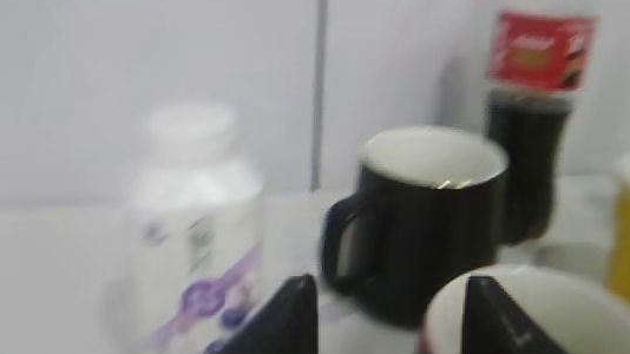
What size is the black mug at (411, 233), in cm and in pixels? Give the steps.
Physical span ≈ 12.1 cm
Opposite edges: (396, 324), (429, 126)
Apparent span = √((429 - 396)² + (324 - 126)²) = 201 px
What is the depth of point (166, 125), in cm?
24.3
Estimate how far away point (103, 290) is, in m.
0.33
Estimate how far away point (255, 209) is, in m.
0.25
